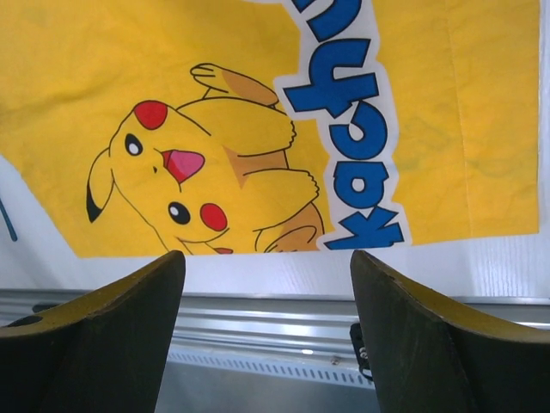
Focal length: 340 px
Operator: Teleop check — nudging the hand 50 cm forward, would it still be short of the yellow cloth located at (79, 64)? Answer in JSON.
Robot: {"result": false}
Operator: Is the yellow cloth located at (79, 64) left or right of the gripper, and by how much, in centimetres? Answer in JSON. Use signs: + is right.
Robot: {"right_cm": -17.9}
